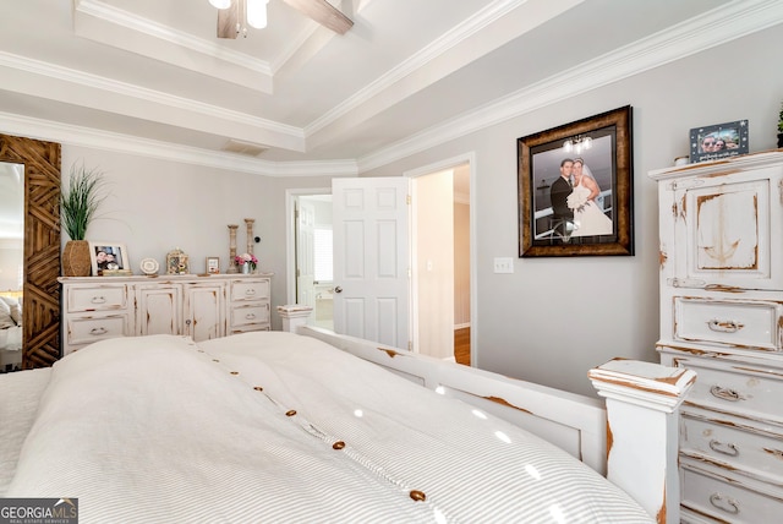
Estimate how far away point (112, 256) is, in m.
3.160
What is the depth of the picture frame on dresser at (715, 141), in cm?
160.4
